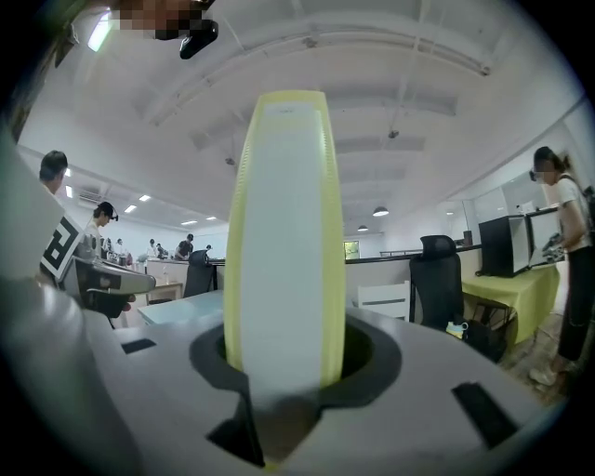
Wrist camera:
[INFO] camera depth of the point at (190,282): 1.212 m.
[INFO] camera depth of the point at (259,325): 0.058 m.
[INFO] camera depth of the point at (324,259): 0.065 m.
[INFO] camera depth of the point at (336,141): 2.981 m.
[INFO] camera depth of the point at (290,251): 0.065 m.
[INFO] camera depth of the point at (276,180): 0.073 m.
